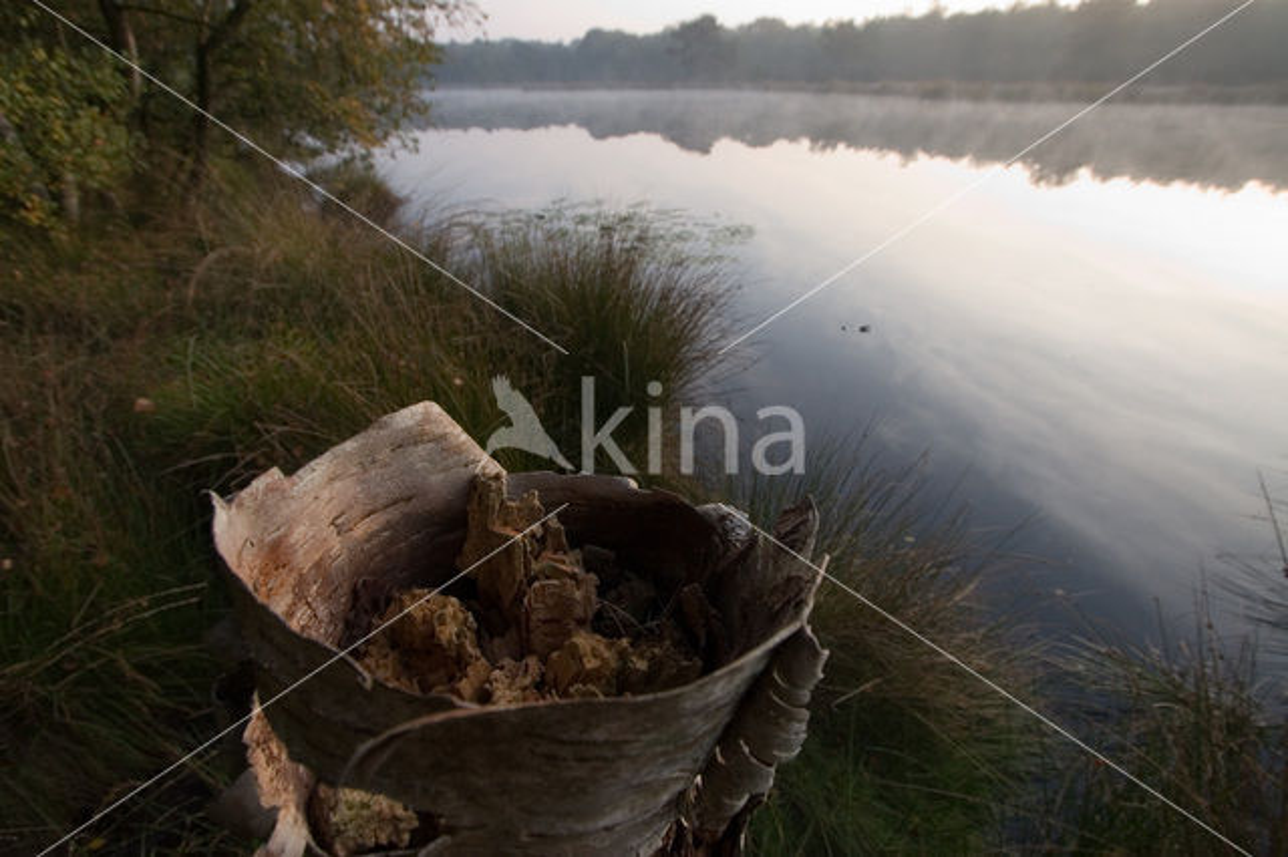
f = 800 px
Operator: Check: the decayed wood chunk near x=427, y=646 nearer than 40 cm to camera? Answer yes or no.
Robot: yes
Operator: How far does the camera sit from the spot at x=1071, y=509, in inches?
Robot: About 17.8 in.
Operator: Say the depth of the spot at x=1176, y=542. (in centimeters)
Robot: About 43.6 cm.
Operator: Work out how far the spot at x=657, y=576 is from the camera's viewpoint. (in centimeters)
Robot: The depth is 38.5 cm.
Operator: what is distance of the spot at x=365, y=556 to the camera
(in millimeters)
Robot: I'd say 362 mm.
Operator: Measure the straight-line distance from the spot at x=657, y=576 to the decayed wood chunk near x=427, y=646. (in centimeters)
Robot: Roughly 11.3 cm in a straight line.
